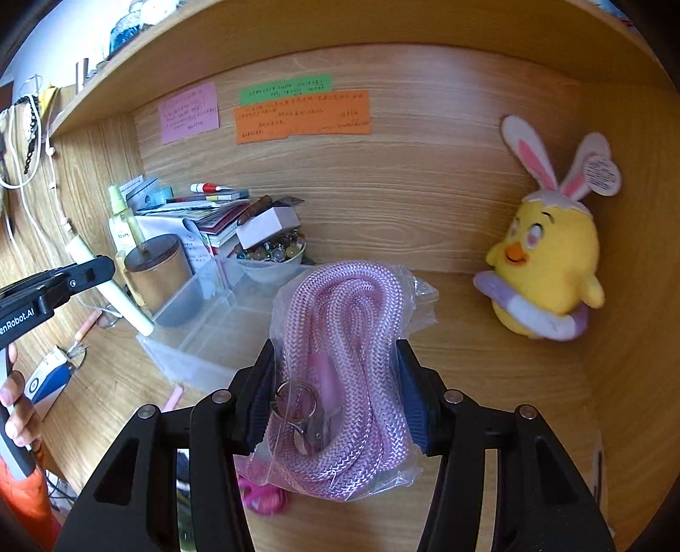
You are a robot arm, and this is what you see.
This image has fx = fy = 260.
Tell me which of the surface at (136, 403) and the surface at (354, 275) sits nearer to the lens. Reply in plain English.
It's the surface at (354, 275).

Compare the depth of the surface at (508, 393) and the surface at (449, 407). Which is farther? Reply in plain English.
The surface at (508, 393) sits farther back.

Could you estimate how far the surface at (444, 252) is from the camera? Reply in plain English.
Depth: 379 mm.

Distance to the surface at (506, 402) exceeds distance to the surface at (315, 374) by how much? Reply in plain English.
97 mm farther.

